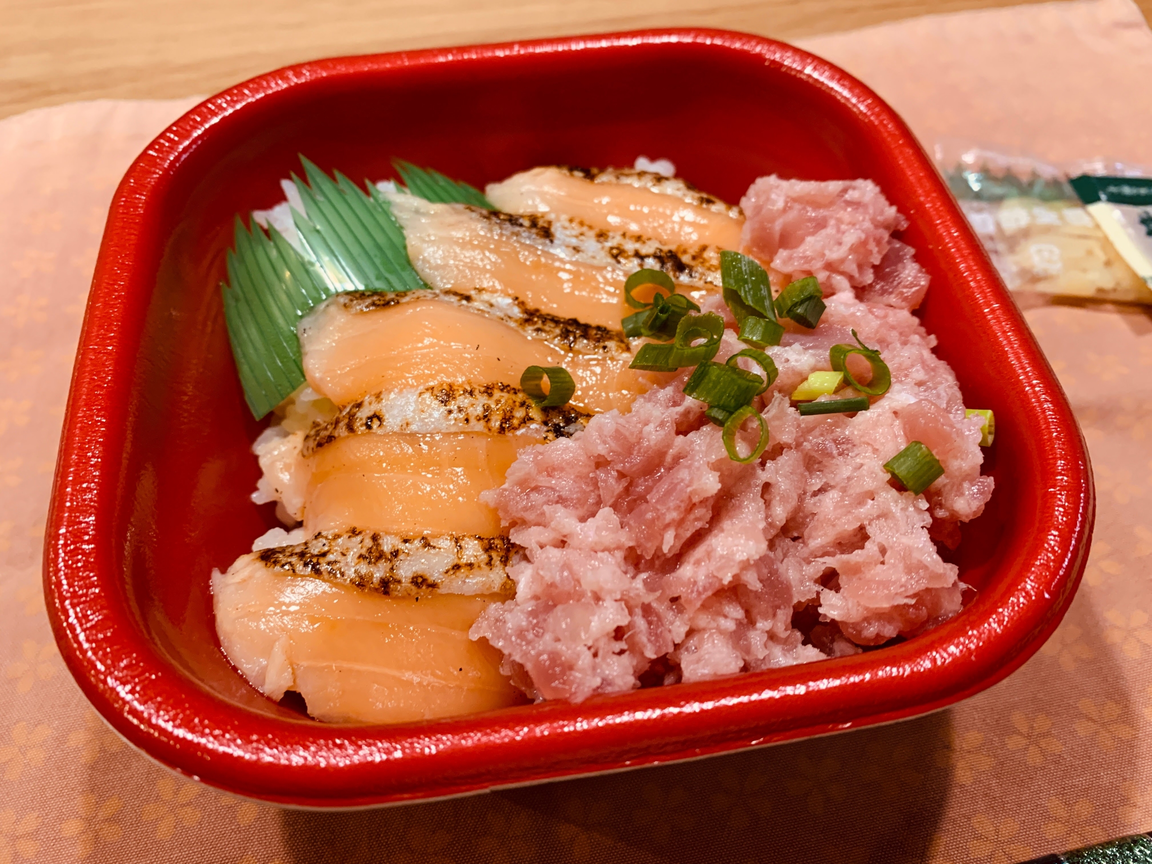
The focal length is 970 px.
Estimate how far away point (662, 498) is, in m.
0.137
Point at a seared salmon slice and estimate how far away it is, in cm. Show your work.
Position in the image: (456, 347)
Opposite edges: (299, 335), (629, 356)
Apparent span = √((629 − 299)² + (356 − 335)²) = 331 px
Real span ≈ 5.5 cm
Depth = focal length × real span ÷ apparent span = 970 × 5.5 ÷ 331 = 16.1 cm
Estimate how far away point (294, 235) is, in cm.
18.7
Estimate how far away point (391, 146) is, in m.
0.197
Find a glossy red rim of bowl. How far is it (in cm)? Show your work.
Position in the image: (553, 723)
Opposite edges: (45, 562), (1085, 522)
Apparent span = √((1085 − 45)² + (562 − 522)²) = 1041 px
Real span ≈ 13.2 cm
Depth = focal length × real span ÷ apparent span = 970 × 13.2 ÷ 1041 = 12.3 cm
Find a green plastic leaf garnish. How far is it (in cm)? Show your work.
Position in the image: (307, 276)
Opposite edges: (237, 369), (373, 187)
Apparent span = √((373 − 237)² + (369 − 187)²) = 227 px
Real span ≈ 4.2 cm
Depth = focal length × real span ÷ apparent span = 970 × 4.2 ÷ 227 = 17.9 cm
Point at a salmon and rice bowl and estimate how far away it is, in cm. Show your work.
Position in the image: (587, 440)
Opposite edges: (258, 457), (990, 411)
Apparent span = √((990 − 258)² + (457 − 411)²) = 733 px
Real span ≈ 11.2 cm
Depth = focal length × real span ÷ apparent span = 970 × 11.2 ÷ 733 = 14.8 cm
